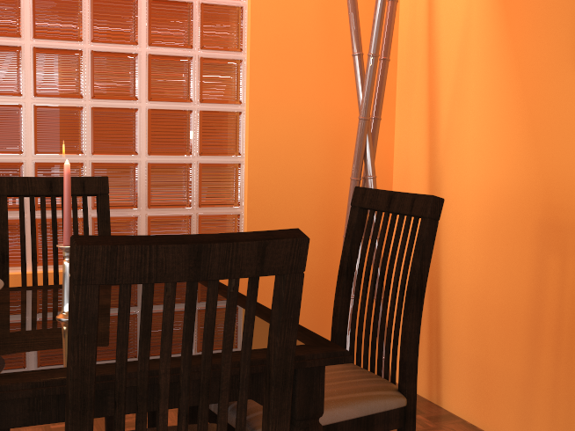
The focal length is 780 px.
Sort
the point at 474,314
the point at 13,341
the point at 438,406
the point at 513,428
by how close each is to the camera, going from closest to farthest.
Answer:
1. the point at 13,341
2. the point at 513,428
3. the point at 474,314
4. the point at 438,406

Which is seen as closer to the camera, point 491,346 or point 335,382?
point 335,382

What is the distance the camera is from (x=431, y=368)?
2.73m

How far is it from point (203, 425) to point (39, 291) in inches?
31.6

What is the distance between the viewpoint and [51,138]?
7.95 ft

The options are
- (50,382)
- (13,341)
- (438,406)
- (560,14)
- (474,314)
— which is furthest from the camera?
(438,406)

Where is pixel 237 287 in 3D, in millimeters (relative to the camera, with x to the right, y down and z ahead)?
(-59, 85, 926)

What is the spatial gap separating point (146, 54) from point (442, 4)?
1.00m

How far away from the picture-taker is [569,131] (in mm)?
2128

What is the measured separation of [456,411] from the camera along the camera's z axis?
2.61 metres

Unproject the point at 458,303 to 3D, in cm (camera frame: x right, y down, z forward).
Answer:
(56, 29, 259)

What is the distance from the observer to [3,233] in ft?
6.18

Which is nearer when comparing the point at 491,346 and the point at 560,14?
the point at 560,14

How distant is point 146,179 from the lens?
2.56m

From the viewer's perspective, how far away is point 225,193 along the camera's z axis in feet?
8.80

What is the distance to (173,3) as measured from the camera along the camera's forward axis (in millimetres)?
2538

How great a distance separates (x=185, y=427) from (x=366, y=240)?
2.93ft

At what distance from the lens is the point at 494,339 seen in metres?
2.42

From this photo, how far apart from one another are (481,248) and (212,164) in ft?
3.04

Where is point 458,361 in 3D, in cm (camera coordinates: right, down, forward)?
(57, 48, 259)

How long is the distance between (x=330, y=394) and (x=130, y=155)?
1289mm

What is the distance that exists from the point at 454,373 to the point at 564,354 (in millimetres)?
519

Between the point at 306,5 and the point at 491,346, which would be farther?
the point at 306,5
